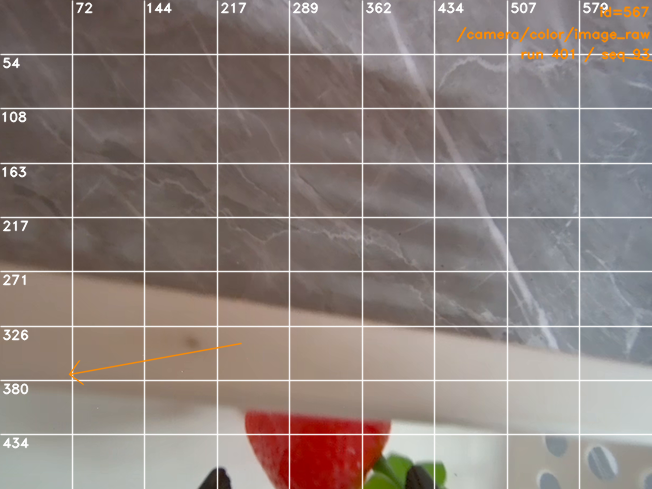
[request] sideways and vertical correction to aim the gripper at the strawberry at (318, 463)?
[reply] Left by 0.0 inches and up by 0.2 inches.
